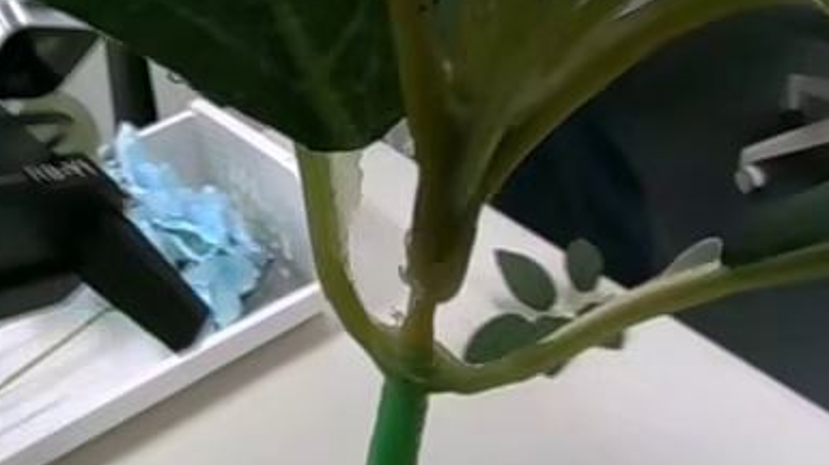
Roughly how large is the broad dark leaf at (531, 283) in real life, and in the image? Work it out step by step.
Actual span ~ 5.8 cm
Edges: (498, 250), (553, 305)
Apparent span = sqrt((553 - 498)**2 + (305 - 250)**2) = 78 px
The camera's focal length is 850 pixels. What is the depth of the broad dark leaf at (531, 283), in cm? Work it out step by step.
Depth = focal length * actual span / apparent span = 850 * 5.8 / 78 = 63.2 cm
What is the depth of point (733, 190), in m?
1.988
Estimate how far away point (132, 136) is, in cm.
81.8
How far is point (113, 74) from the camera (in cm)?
122.3
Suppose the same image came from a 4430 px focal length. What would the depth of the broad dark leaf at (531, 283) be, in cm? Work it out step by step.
Depth = focal length * actual span / apparent span = 4430 * 5.8 / 78 = 329.4 cm
